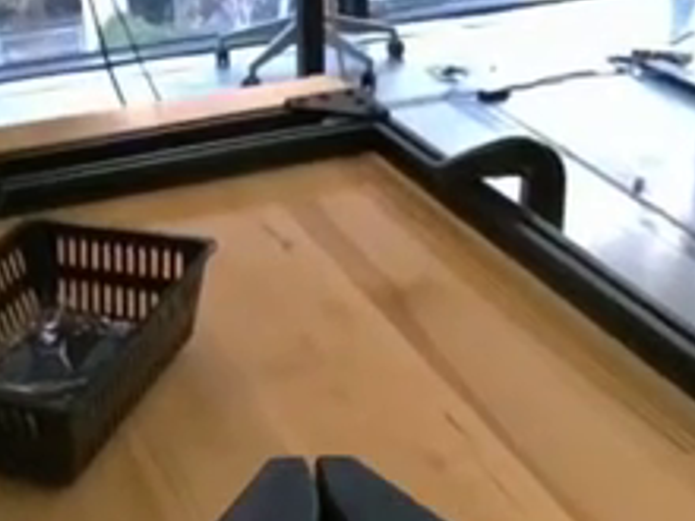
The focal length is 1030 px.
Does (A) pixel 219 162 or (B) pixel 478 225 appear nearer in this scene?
(B) pixel 478 225

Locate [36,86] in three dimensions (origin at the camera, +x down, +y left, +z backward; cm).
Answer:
(-58.0, 104.2, -336.0)

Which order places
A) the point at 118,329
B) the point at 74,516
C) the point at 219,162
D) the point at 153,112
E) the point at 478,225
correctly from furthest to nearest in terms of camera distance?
the point at 153,112, the point at 219,162, the point at 478,225, the point at 118,329, the point at 74,516

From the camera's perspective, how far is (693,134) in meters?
3.087

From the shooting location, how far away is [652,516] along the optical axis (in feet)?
1.357

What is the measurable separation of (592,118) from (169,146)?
2620 millimetres

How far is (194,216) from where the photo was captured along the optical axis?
66.2cm

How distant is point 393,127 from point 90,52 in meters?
2.993

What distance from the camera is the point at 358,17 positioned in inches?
148.10

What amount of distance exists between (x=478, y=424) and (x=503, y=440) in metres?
0.015

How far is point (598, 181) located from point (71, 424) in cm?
253.0

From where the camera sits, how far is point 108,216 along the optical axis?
66.3 cm

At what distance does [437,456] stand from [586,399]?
84mm

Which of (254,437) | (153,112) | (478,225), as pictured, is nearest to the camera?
(254,437)

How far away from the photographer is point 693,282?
2.306 metres

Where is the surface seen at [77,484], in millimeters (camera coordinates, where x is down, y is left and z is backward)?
(95, 115, -421)

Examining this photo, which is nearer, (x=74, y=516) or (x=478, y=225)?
(x=74, y=516)

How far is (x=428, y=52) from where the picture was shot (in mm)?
3723

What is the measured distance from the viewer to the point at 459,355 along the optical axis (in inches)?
20.31

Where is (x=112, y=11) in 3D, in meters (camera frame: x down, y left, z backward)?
(-0.864, 0.822, -3.533)

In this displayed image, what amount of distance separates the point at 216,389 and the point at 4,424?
0.112m

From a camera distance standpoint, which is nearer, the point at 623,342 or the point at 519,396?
the point at 519,396

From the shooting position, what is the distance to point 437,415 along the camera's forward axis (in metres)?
0.472
